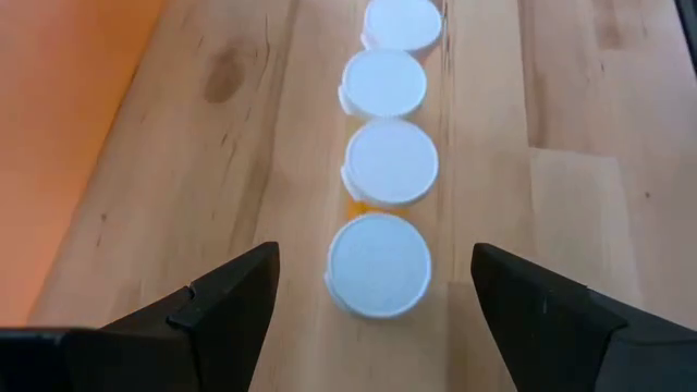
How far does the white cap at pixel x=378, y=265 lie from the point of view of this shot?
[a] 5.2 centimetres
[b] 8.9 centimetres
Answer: [b] 8.9 centimetres
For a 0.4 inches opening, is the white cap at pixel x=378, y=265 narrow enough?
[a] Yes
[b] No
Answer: [b] No
